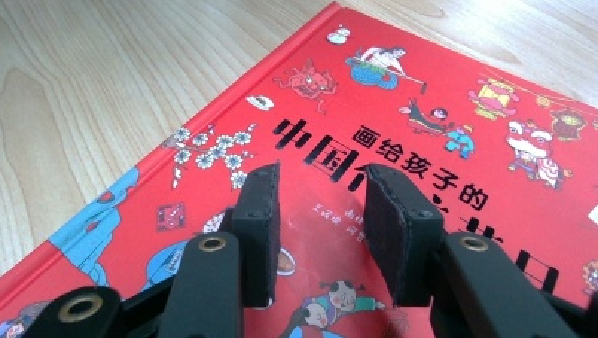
The depth of the surface at [478, 191] is 118mm.
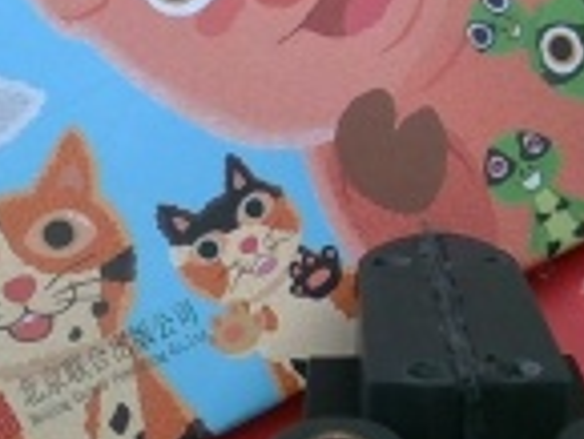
The depth of the surface at [465, 263] is 89mm.
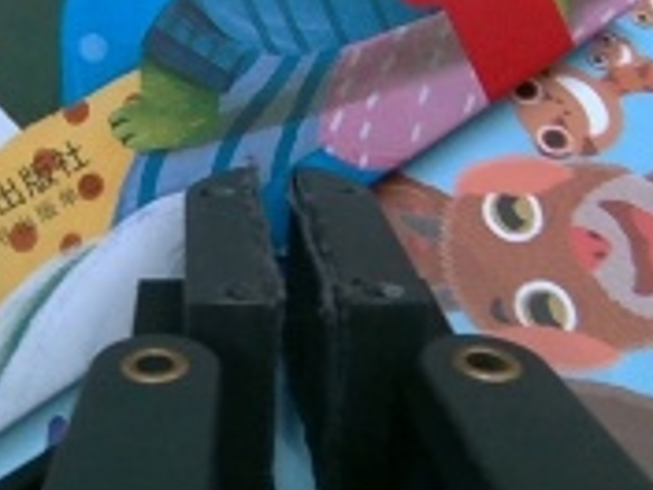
The depth of the surface at [332, 473] is 76mm.
